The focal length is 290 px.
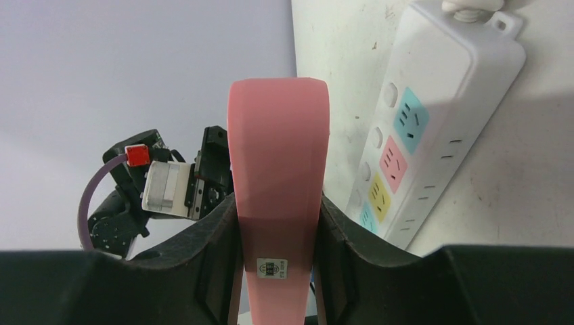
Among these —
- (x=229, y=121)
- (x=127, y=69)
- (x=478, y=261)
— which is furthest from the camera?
(x=127, y=69)

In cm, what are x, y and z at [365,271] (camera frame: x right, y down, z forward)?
(1.5, 2.0, 5.3)

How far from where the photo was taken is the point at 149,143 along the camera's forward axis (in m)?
0.356

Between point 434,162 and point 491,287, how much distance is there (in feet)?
0.548

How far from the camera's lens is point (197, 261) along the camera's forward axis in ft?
0.225

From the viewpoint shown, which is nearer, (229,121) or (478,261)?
(478,261)

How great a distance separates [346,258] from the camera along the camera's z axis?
0.240 ft

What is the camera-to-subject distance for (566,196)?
5.03 inches

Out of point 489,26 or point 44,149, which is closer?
point 489,26

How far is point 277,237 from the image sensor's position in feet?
0.394

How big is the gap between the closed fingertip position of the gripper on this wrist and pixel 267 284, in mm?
41

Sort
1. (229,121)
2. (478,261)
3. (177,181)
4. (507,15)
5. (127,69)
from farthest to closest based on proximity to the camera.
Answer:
(127,69)
(177,181)
(507,15)
(229,121)
(478,261)

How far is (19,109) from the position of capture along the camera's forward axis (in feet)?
2.222

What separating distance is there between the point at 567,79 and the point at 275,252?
0.145 m

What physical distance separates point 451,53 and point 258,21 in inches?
26.22

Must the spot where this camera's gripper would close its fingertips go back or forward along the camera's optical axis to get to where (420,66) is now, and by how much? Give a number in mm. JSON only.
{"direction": "forward", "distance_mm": 24}

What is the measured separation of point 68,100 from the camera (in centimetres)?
69.0

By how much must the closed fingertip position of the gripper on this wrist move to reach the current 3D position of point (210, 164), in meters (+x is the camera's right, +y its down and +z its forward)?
(-0.082, -0.015, 0.191)

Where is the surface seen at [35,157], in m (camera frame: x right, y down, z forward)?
(-0.602, -0.011, 0.700)

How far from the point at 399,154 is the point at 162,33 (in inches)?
26.94

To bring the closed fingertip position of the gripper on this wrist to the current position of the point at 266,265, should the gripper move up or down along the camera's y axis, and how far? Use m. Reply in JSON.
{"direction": "down", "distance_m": 0.028}

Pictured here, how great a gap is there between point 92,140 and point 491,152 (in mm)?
804

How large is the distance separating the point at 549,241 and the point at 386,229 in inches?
4.57

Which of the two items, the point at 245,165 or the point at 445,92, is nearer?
the point at 245,165

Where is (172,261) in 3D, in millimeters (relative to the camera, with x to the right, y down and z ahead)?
(-25, 22, 64)

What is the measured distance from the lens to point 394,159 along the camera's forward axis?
0.715 ft

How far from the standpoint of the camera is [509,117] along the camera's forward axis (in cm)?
15.3
